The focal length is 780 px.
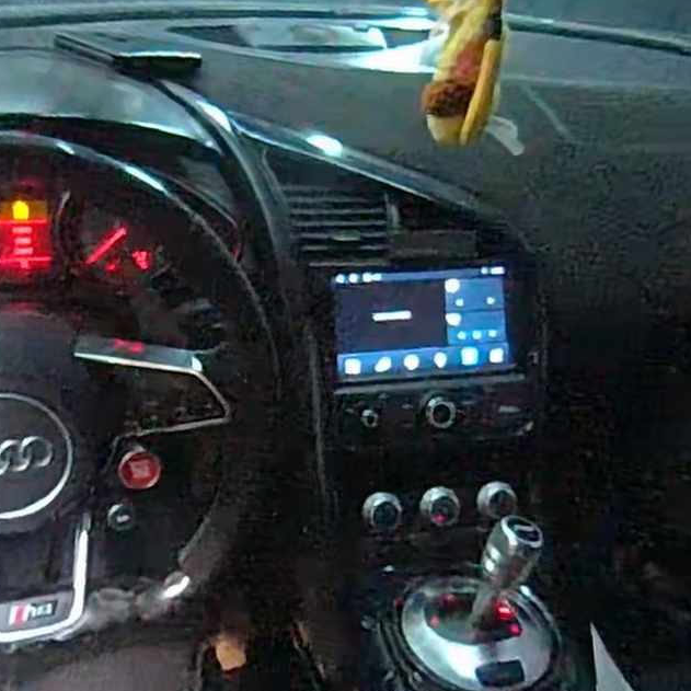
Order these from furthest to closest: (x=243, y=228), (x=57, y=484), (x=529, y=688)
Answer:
(x=243, y=228)
(x=529, y=688)
(x=57, y=484)

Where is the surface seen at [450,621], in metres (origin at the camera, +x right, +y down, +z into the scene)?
(0.089, 0.238, 0.699)

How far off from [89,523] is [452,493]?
14.09 inches

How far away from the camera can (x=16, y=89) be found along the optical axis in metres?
0.699

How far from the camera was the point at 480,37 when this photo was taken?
591mm

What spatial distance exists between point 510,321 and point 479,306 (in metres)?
0.034

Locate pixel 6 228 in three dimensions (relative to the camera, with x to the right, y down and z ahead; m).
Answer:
(-0.291, -0.101, 0.641)

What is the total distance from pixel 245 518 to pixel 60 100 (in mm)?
430

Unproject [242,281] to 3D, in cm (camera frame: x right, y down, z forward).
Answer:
(-9.6, -5.9, 71.2)

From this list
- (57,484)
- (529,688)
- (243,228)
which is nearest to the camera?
(57,484)

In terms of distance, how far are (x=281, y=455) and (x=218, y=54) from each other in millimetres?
481

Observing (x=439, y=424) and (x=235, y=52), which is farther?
(x=235, y=52)

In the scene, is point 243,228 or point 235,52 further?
point 235,52

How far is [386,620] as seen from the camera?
690mm

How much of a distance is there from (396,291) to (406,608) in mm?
291

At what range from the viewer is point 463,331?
2.543 feet

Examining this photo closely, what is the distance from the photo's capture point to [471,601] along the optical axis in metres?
0.709

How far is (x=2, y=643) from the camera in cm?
50.0

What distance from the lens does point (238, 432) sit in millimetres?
712

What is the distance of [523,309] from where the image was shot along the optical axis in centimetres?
77.5

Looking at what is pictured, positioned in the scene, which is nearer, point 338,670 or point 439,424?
point 338,670

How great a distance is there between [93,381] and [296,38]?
63.9 cm

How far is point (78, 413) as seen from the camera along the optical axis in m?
0.527
